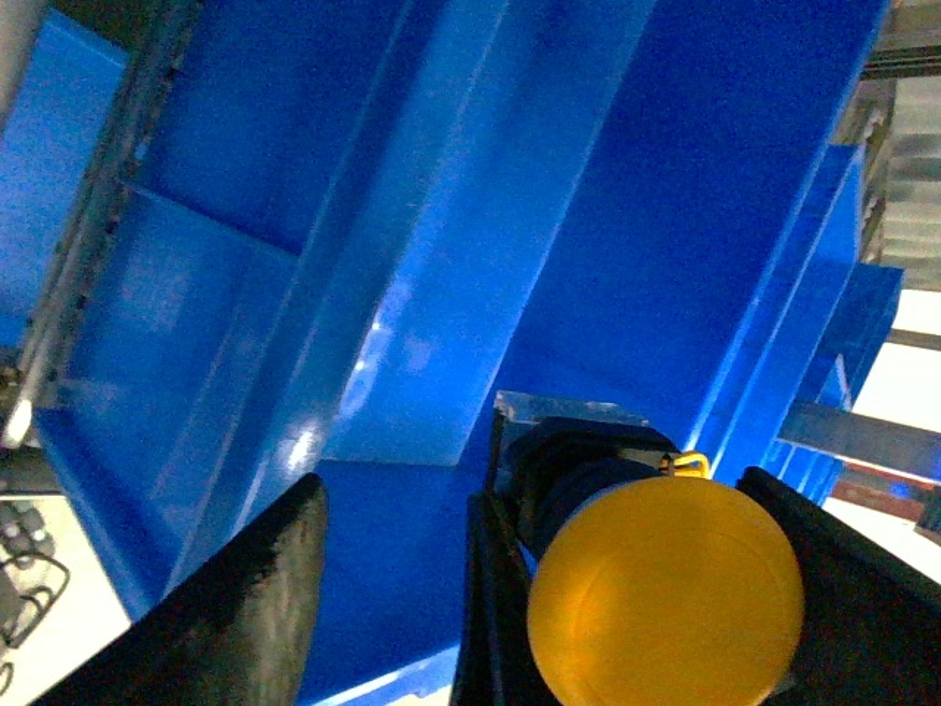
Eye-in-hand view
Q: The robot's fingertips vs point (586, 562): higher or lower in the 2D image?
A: In the 2D image, the robot's fingertips appear higher than point (586, 562).
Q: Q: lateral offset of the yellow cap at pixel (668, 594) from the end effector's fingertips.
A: Estimate: 0.016 m right.
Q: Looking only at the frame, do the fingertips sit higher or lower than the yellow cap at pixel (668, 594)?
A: The fingertips are higher in the frame.
